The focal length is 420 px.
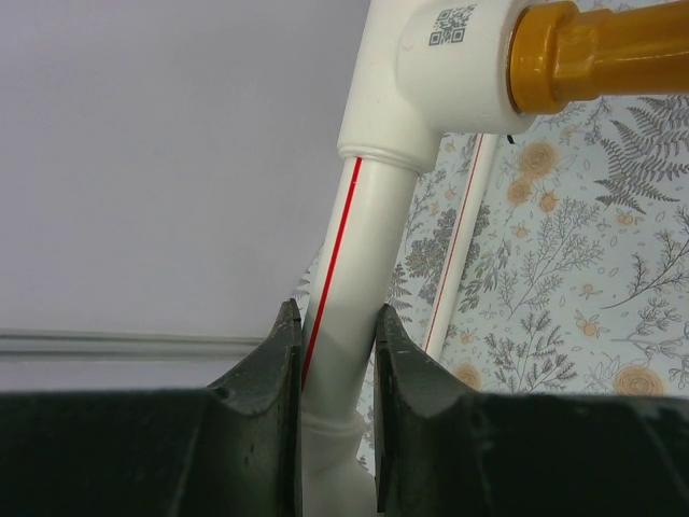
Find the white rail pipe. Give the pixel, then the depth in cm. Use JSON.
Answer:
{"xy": [350, 269], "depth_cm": 12.2}

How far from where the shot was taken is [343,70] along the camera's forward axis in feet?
1.887

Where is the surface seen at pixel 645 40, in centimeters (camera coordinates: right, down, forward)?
(6.3, -4.7, 8.9)

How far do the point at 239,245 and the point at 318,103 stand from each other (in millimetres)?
242

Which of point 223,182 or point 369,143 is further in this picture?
point 223,182

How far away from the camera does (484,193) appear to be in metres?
0.536

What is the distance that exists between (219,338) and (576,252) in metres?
0.576

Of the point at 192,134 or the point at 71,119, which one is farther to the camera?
the point at 192,134

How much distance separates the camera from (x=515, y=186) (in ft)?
1.670

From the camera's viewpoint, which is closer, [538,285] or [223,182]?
[538,285]

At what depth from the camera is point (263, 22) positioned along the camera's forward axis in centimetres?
48.7

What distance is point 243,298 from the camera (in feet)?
2.380

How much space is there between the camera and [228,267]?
2.197 feet

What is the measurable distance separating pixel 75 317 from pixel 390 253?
598 millimetres

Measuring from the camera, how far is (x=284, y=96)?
1.817ft

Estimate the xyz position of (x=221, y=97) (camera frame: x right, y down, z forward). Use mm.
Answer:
(-158, -198, 512)

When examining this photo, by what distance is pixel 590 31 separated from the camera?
95 mm

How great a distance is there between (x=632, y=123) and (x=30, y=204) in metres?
0.654
